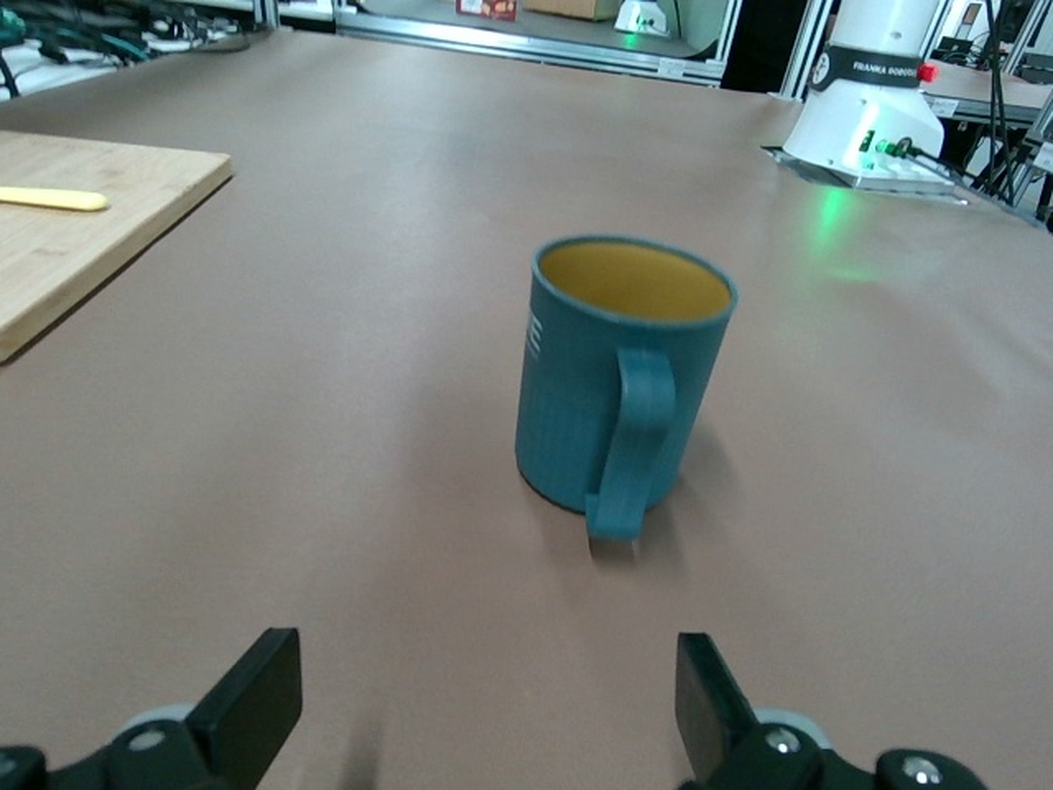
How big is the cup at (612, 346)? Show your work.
Actual size ≈ 12.2 cm
Edges: (559, 505), (648, 242)
Apparent size = √((648 - 559)² + (505 - 242)²) = 278 px
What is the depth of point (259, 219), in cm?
49.2
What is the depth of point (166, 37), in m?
1.100
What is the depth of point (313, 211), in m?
0.520
